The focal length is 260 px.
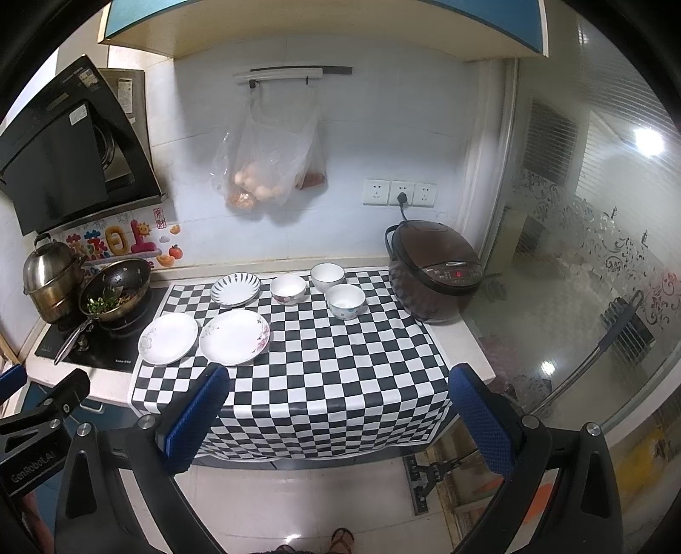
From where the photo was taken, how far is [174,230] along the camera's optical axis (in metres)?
0.88

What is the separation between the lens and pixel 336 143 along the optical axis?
30.81 inches

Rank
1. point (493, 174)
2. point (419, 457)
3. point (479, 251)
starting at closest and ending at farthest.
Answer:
point (493, 174), point (479, 251), point (419, 457)

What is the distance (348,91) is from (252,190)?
0.46 m

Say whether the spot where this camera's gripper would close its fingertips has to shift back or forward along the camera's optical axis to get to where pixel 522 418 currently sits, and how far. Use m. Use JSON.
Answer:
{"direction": "back", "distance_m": 0.059}

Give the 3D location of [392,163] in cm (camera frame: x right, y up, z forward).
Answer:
(19.0, 45.8, 84.6)

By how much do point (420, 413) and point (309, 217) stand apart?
773mm

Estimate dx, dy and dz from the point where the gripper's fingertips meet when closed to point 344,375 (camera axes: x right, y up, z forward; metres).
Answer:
(0.013, -0.194, 0.560)

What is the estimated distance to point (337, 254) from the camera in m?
1.06

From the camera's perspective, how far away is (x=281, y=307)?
0.89 m

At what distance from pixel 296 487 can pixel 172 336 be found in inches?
38.87

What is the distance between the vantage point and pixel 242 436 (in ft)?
2.11

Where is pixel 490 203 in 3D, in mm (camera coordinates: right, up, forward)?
(535, 307, 777)

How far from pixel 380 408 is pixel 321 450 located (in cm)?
31.9

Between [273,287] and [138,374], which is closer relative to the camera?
[138,374]

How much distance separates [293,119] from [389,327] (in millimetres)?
734

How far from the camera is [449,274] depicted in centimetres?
70.0

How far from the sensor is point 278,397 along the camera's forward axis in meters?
0.62

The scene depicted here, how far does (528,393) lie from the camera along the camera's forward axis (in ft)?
2.11

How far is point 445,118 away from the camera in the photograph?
74.4cm

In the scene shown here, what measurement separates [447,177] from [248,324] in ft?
3.00

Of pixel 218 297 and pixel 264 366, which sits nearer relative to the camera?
pixel 264 366

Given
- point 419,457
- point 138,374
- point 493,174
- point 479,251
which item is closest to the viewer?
point 138,374

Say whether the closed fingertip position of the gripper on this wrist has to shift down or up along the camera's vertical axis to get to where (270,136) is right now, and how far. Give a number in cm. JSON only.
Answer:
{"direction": "up", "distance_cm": 51.2}

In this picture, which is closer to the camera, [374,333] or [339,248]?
[374,333]

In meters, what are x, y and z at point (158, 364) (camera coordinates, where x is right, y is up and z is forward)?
(-0.552, -0.225, 0.638)

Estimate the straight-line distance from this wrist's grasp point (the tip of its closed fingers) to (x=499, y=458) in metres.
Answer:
0.09
